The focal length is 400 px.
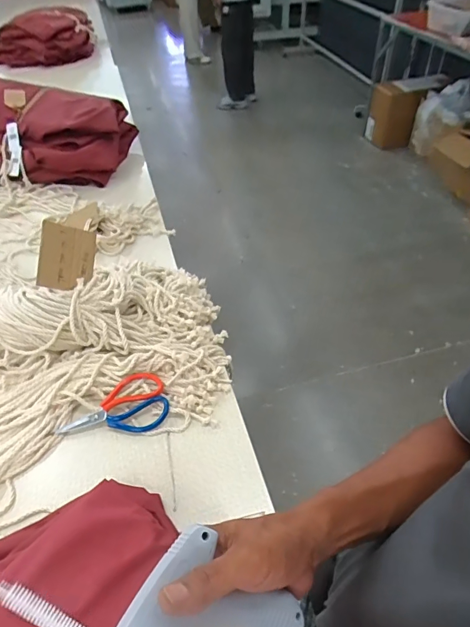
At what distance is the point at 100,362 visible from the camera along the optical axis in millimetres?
701

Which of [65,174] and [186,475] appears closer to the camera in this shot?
[186,475]

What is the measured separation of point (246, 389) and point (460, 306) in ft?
3.683

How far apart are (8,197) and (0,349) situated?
618 mm

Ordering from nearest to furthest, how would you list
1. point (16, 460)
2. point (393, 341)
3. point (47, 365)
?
point (16, 460) < point (47, 365) < point (393, 341)

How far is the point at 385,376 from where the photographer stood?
164.5 centimetres

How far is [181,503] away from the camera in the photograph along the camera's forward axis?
550 mm

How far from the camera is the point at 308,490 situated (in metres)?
1.277

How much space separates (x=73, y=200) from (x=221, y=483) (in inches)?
36.86

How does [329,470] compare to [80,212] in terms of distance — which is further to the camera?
[329,470]

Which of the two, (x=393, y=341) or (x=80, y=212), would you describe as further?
(x=393, y=341)

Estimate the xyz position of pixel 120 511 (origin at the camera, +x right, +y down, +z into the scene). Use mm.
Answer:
(-132, 231, 431)

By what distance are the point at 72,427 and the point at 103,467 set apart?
0.090m

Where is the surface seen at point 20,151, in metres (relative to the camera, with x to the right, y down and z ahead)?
(-0.610, -0.447, 1.228)

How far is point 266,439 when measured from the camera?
4.586 feet

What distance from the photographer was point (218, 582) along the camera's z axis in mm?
212

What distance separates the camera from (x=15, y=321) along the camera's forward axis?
69.8 cm

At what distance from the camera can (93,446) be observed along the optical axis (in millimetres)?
624

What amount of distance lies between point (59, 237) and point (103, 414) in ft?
1.032

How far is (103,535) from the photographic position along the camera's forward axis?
1.353ft

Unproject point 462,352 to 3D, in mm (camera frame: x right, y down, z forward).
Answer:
(1005, 186, 1707)

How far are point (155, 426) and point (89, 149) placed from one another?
3.023ft

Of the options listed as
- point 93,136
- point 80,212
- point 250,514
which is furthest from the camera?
point 93,136
